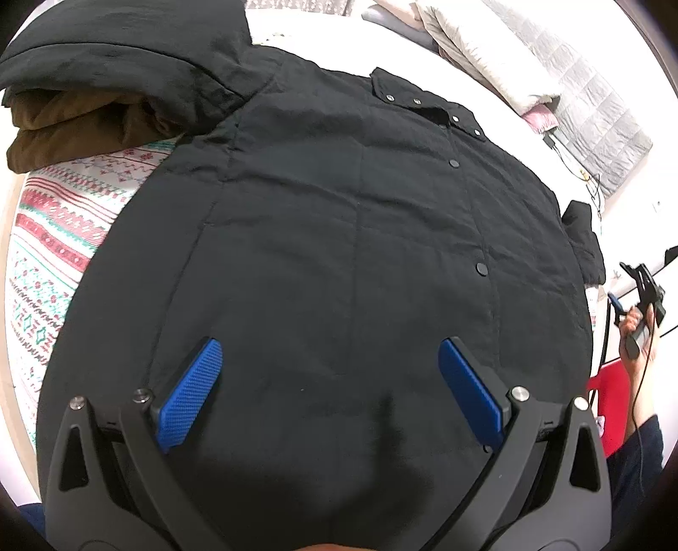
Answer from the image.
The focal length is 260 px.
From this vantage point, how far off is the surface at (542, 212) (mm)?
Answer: 343
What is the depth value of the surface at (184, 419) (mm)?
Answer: 74
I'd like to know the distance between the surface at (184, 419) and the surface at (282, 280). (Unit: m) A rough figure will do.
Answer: 0.12
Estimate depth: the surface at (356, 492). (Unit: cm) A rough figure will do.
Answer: 13
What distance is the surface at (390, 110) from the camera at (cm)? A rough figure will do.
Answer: 33
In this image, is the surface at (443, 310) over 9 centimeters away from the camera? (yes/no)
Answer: yes
